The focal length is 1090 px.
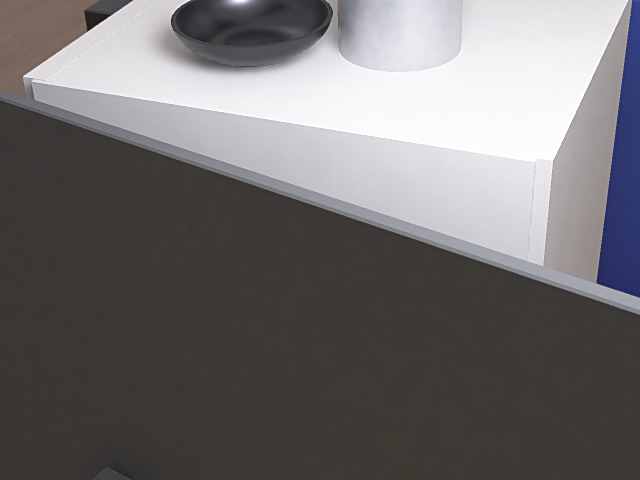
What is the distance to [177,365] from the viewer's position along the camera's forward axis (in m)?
0.508

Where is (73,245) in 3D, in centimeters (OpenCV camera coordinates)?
(-11.5, 0.3, 51.0)

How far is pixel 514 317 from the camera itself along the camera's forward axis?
37.3cm

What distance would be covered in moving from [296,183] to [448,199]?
0.302 feet

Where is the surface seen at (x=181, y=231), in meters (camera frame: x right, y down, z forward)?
(-0.058, -0.004, 0.458)

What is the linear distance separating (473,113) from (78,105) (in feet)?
0.790

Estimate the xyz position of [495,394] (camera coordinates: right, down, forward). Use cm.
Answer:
(6.4, 5.6, 39.6)

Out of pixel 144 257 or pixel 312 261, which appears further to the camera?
pixel 144 257

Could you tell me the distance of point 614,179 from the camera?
1113 millimetres

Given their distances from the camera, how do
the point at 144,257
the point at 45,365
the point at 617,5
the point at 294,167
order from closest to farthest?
the point at 144,257
the point at 45,365
the point at 294,167
the point at 617,5

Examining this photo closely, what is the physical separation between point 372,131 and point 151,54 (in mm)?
179

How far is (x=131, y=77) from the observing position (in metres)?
0.673

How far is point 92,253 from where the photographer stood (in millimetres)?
504

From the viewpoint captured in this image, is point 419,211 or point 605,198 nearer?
point 419,211

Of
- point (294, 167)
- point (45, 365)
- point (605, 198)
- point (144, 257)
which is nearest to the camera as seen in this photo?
point (144, 257)

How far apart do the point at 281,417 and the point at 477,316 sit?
0.131 meters

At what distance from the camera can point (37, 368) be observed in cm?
58.8

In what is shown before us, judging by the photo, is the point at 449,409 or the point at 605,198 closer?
the point at 449,409

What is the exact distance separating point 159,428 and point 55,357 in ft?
0.236

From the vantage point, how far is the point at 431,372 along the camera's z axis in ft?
1.346

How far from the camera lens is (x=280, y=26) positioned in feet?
2.358

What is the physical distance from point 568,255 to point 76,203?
13.40 inches

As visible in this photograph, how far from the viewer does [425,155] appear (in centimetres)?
59.1
